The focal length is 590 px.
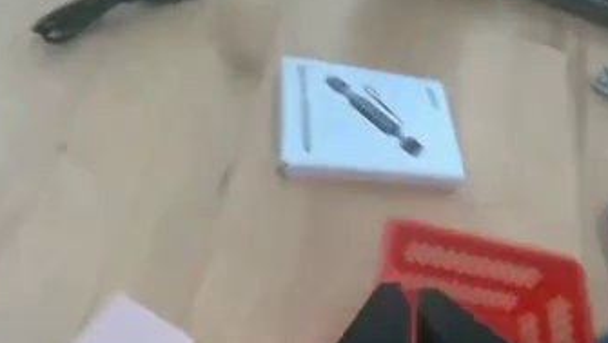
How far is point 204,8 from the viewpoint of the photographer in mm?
420

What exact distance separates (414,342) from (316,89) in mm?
307

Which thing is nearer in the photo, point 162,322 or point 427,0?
point 162,322

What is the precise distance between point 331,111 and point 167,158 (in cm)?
10.4

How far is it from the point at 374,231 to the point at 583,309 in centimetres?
12.4

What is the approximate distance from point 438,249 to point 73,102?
0.22 meters

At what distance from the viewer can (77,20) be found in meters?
0.37

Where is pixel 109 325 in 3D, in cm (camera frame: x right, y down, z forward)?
(-8.4, 6.8, 25.9)

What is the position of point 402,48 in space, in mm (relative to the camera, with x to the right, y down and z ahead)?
(75, -92, 450)

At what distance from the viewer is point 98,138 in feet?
1.12

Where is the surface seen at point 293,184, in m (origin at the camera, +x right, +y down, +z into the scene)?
(-0.006, 0.008, 0.356)

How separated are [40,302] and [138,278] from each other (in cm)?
4.5

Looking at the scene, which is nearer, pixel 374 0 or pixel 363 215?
pixel 363 215

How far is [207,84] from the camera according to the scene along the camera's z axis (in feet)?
1.25

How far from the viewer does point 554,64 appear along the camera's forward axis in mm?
488

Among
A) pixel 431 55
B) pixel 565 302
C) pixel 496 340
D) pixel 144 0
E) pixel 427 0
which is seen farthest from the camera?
pixel 427 0

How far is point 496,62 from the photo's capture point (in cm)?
46.9

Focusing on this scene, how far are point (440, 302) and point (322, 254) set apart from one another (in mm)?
241

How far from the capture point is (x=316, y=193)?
0.35 metres

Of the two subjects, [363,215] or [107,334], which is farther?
[363,215]

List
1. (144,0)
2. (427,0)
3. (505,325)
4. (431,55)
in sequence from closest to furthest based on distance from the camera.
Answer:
1. (505,325)
2. (144,0)
3. (431,55)
4. (427,0)

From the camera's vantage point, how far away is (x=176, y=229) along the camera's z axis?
0.32 m

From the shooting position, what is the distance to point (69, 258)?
298 millimetres
